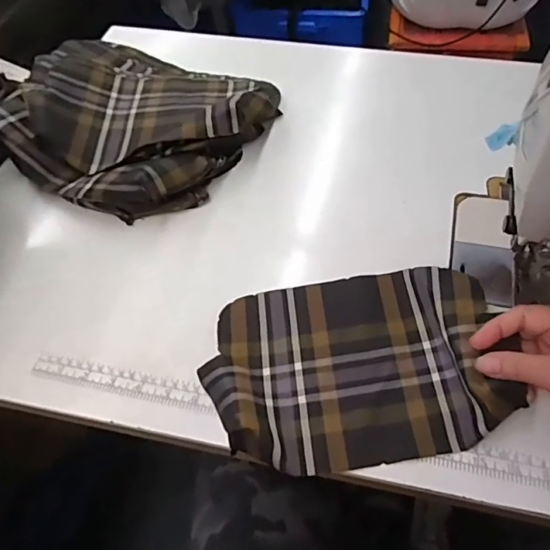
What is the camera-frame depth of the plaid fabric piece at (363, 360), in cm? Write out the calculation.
Edges: (227, 439), (524, 385)
True size across the view ≈ 25.0 cm
Apparent size = √((524 − 227)² + (439 − 385)²) = 302 px
Focal length ≈ 480 px
Distance from the camera = focal length × true size ÷ apparent size = 480 × 25.0 ÷ 302 = 39.7 cm
